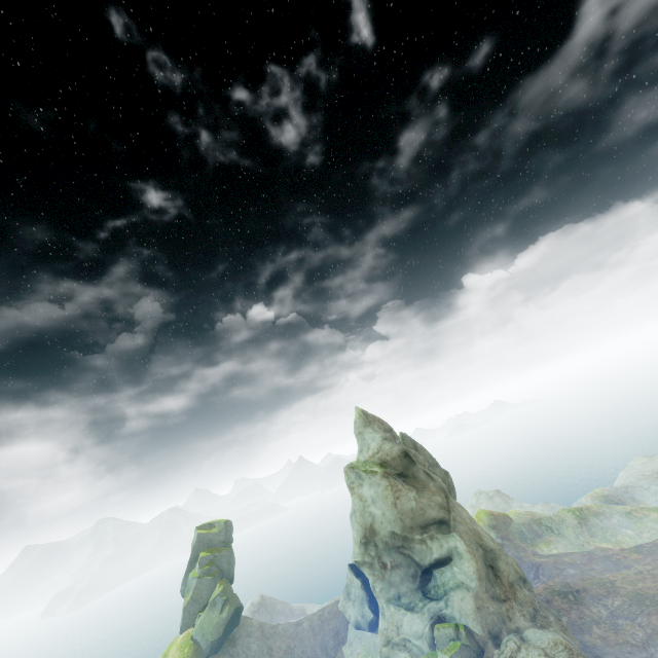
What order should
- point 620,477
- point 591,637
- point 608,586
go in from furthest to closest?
1. point 620,477
2. point 608,586
3. point 591,637

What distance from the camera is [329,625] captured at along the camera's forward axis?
53.1 m

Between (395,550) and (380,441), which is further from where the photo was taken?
(380,441)

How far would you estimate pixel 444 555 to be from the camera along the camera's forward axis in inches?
1382

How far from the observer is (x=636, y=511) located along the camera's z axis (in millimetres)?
53781

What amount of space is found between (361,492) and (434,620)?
13578 millimetres

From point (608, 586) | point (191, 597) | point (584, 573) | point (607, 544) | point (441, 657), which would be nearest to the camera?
point (441, 657)

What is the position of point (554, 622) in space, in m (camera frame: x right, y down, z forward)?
(21.03, 27.35, 30.66)

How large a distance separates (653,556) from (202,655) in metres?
64.8

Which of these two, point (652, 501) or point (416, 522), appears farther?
point (652, 501)

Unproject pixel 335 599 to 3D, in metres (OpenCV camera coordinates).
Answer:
(1.17, 47.27, 57.41)

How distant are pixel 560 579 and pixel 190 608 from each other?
5565 centimetres

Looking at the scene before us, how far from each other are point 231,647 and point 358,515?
3338 cm

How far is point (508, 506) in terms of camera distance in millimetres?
73312

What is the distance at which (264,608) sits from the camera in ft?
228

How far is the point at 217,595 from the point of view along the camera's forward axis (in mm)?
53125

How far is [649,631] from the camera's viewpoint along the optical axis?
32.5 m

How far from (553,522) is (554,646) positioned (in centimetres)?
3599

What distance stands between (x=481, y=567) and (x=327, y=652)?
1325 inches

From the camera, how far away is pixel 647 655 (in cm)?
3028

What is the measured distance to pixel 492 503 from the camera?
7500 centimetres

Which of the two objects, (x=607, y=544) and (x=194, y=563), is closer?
(x=607, y=544)

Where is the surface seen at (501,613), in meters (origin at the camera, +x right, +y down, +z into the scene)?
(16.00, 26.41, 30.56)
